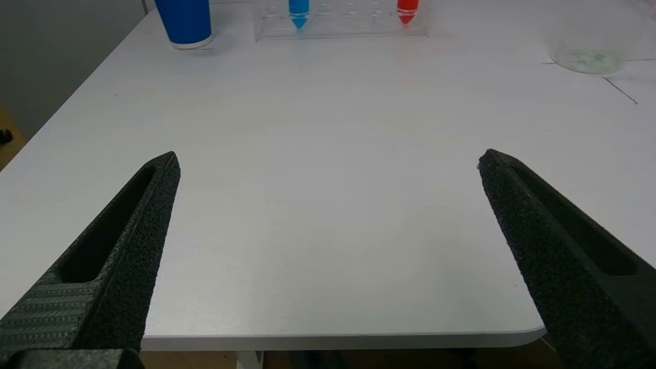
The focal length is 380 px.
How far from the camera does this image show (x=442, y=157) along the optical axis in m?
0.337

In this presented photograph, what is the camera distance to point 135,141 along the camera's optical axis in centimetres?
35.6

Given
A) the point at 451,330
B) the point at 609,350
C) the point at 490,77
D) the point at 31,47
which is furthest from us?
the point at 31,47

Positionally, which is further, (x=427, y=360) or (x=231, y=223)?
(x=231, y=223)

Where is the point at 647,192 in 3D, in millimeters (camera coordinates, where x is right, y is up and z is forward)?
(244, -6, 307)

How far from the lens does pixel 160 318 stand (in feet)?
0.736

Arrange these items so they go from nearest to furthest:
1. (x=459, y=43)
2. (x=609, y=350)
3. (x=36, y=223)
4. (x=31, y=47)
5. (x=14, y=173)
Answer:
(x=609, y=350), (x=36, y=223), (x=14, y=173), (x=459, y=43), (x=31, y=47)

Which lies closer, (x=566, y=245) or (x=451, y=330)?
(x=566, y=245)

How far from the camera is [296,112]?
0.393 meters

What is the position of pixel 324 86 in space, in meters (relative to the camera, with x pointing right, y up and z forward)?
(-0.005, 0.111, 0.431)

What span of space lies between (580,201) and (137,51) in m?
0.543

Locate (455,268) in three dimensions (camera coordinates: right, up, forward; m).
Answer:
(0.082, -0.054, 0.254)

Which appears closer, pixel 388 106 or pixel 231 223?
pixel 231 223

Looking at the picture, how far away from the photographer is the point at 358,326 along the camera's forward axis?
8.80 inches

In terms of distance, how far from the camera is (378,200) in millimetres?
299

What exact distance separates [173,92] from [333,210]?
0.258 meters

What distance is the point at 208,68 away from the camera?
0.473 metres

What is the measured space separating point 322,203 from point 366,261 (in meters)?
0.061

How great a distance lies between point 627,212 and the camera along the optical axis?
29.1 cm

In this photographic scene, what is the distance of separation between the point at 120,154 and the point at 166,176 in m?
0.280

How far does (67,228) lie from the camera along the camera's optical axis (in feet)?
0.899

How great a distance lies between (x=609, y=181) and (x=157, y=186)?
13.58 inches

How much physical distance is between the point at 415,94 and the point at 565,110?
146mm
